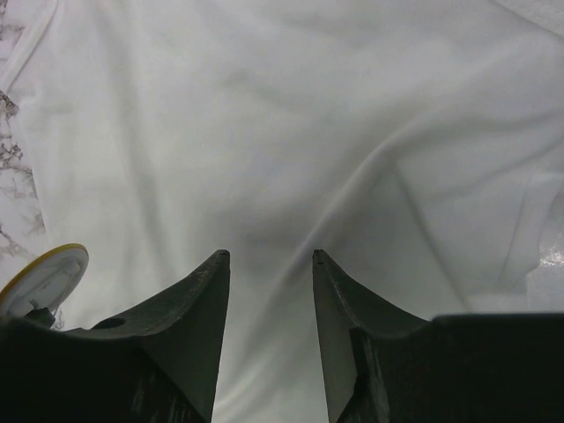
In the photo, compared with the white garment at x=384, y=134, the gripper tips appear lower.
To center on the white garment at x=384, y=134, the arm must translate right.
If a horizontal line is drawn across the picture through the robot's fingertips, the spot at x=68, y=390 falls below it.
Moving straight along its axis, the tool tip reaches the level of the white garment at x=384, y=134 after 32 millimeters.
